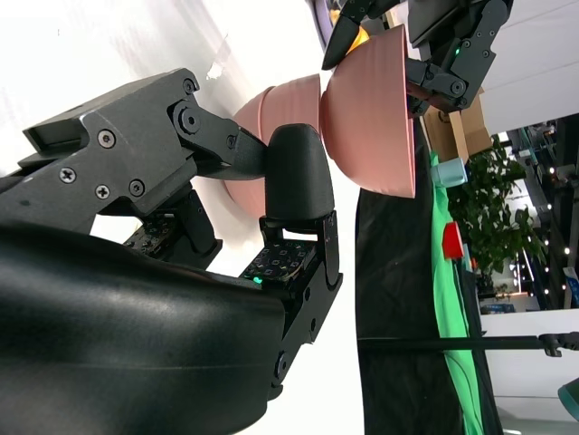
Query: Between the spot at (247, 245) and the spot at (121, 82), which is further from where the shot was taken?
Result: spot at (247, 245)
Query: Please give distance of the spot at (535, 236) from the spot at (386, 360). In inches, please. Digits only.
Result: 122.1
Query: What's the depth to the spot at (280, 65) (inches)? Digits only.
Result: 17.6
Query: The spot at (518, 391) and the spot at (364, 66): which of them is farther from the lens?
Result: spot at (518, 391)
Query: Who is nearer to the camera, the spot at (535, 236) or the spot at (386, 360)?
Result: spot at (386, 360)
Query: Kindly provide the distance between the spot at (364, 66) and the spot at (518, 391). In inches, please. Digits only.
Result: 67.1
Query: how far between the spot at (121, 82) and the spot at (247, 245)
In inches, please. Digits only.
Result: 5.8
